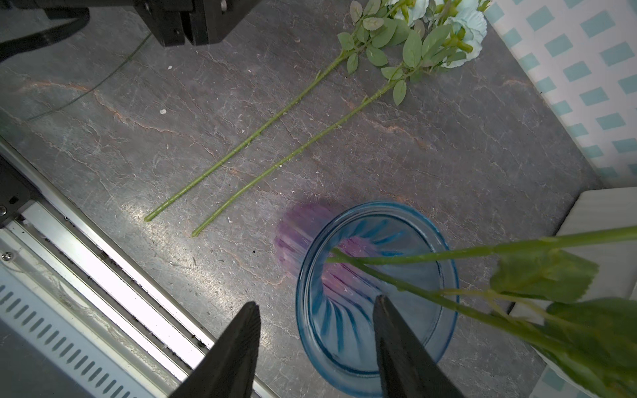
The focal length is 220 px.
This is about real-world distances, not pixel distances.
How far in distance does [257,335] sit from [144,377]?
0.323m

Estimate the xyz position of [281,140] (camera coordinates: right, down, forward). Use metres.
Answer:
(-0.048, -0.075, 0.341)

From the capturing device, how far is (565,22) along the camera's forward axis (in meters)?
0.404

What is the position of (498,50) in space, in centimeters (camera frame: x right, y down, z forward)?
(37.0, -26.5, 44.5)

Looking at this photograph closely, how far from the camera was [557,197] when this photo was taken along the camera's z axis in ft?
1.514

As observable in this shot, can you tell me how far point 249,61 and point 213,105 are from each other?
84 mm

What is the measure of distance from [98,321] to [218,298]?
0.462 ft

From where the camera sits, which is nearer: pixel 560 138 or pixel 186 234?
pixel 186 234

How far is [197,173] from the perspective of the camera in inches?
12.30

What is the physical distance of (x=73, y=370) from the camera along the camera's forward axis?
27.1 cm

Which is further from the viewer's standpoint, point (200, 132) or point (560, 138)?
point (560, 138)

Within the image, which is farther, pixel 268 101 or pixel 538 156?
pixel 538 156

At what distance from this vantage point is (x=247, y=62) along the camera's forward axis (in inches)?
13.19

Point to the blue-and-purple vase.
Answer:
(444, 276)

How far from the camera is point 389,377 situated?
0.267 ft

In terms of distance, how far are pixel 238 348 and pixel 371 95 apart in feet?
1.271

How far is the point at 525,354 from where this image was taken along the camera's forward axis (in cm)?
42.3

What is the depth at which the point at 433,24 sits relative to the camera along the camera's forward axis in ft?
1.330
